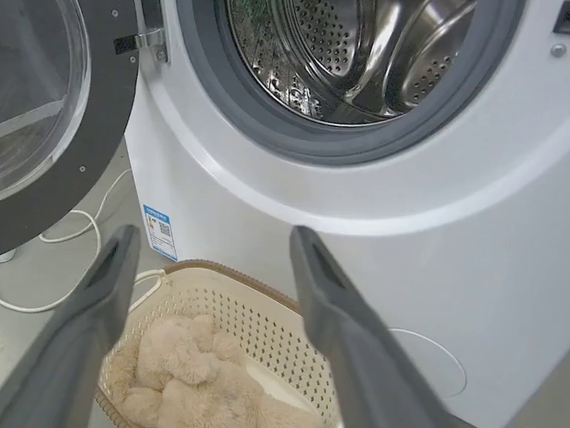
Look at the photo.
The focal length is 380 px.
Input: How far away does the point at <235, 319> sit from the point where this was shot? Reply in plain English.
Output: The depth is 22.2 inches.
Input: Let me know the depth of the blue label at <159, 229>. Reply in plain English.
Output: Depth: 26.4 inches.
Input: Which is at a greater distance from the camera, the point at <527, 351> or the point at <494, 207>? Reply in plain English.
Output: The point at <527, 351>.
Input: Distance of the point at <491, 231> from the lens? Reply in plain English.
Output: 14.6 inches.
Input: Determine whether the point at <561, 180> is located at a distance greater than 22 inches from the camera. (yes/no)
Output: no
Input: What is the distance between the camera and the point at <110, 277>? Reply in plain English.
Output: Approximately 3.3 inches.
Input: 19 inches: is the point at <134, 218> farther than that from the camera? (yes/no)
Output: yes
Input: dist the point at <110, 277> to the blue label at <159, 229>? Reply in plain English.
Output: Approximately 24.3 inches.
